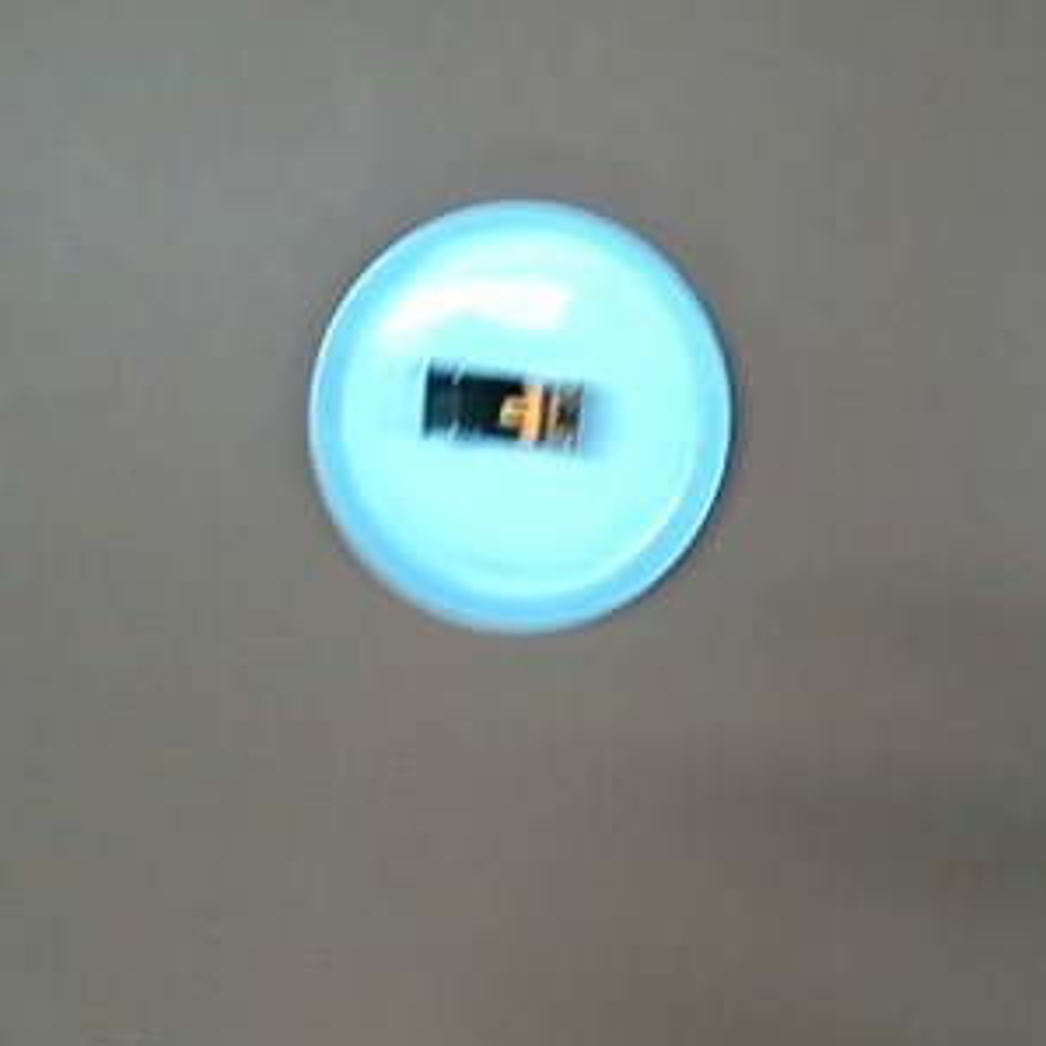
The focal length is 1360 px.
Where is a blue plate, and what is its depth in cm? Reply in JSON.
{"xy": [512, 536], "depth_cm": 61.7}
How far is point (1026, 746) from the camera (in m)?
0.64
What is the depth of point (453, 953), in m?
0.66
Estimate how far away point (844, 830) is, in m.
0.65
